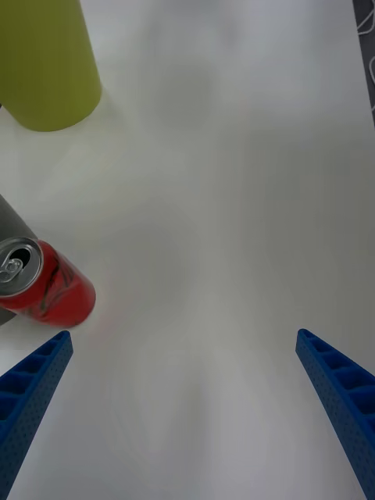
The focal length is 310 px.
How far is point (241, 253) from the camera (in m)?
0.381
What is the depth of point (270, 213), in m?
0.402
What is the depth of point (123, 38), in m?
0.579
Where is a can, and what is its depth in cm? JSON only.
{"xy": [33, 278], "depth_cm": 25.2}
